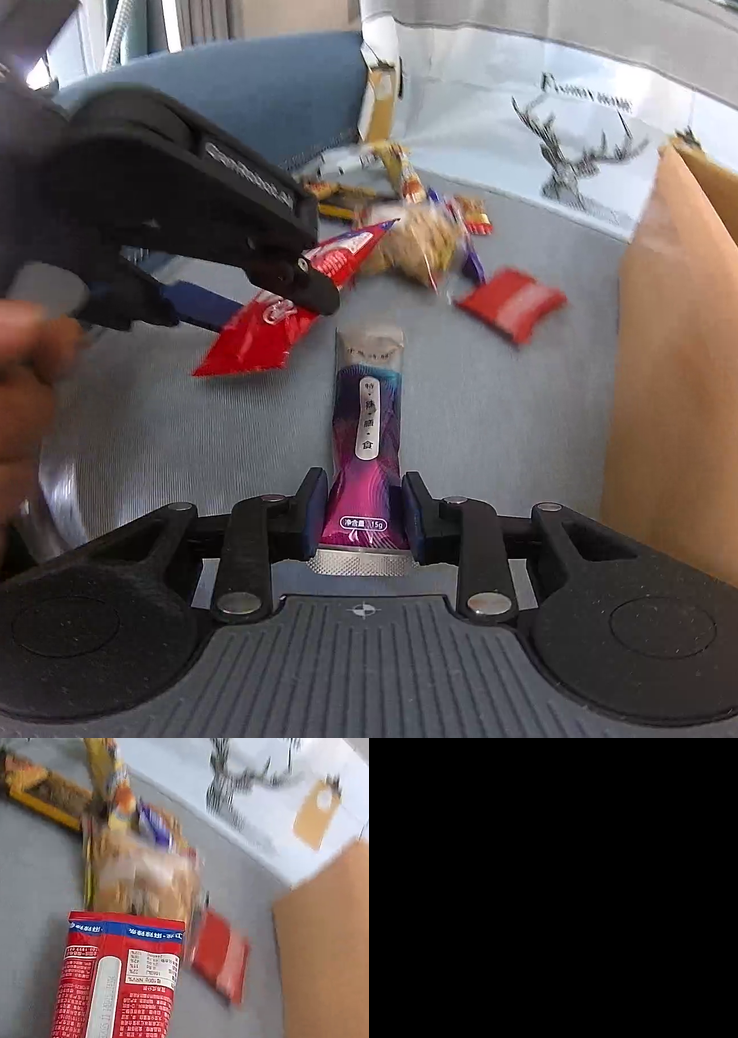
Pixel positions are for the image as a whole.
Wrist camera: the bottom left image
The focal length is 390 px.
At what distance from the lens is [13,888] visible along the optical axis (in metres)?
0.221

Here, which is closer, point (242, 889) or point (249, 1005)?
point (249, 1005)

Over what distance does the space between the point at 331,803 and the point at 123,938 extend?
0.533 m

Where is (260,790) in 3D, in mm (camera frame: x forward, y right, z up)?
(559, 117, 147)

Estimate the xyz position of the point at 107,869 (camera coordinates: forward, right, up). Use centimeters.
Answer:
(24.6, -4.9, 1.2)

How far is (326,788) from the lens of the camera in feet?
1.918

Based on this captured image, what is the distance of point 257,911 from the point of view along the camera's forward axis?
0.402 m

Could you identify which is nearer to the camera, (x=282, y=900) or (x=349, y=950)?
(x=349, y=950)

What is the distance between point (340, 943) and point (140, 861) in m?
0.187

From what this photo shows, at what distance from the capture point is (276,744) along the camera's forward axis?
0.541 meters

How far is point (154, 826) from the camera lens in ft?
1.085

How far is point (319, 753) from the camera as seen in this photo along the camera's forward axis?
56.1cm

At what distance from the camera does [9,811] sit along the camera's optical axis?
26.4 cm

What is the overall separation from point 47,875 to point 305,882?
0.881 feet

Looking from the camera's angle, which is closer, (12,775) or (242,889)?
(12,775)

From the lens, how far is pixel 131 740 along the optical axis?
472mm

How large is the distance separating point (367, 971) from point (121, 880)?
0.641 feet
